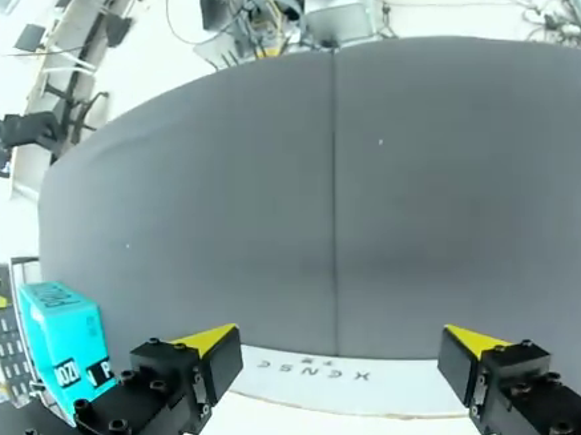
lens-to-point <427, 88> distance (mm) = 259
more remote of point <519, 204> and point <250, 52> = point <250, 52>
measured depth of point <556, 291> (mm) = 187
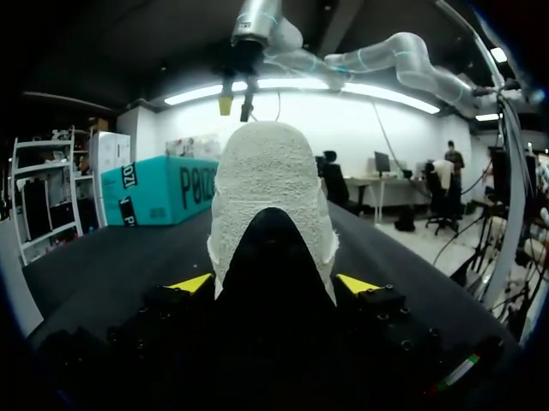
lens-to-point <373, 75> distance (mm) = 2376
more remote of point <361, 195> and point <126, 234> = point <361, 195>
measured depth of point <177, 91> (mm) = 2489
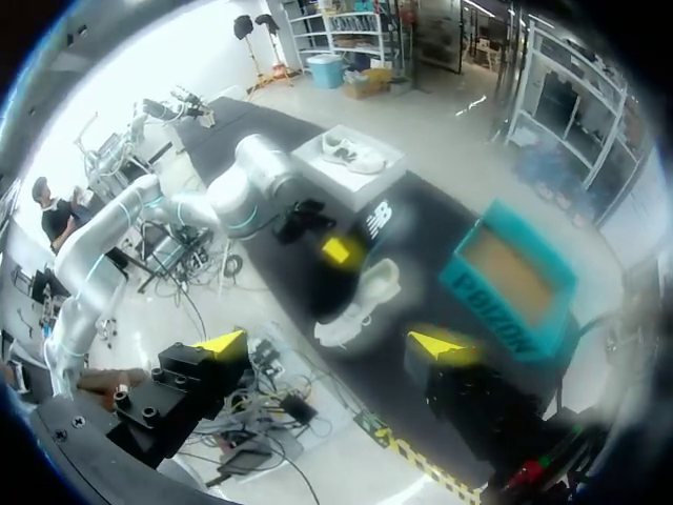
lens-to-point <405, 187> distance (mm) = 782
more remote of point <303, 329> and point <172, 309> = point <172, 309>
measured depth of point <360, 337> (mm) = 576
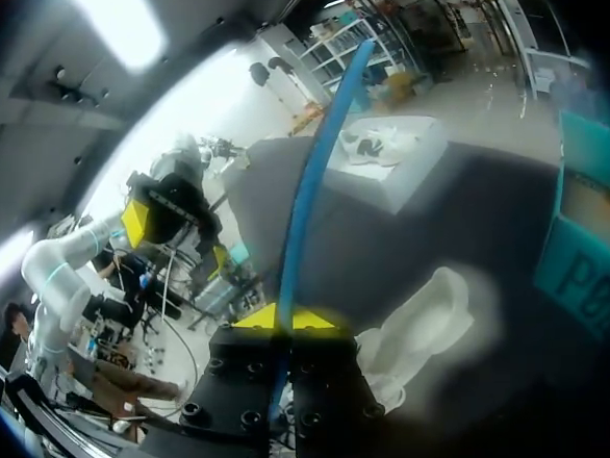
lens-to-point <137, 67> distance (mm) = 2458
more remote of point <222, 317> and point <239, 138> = point <239, 138>
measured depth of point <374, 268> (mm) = 434
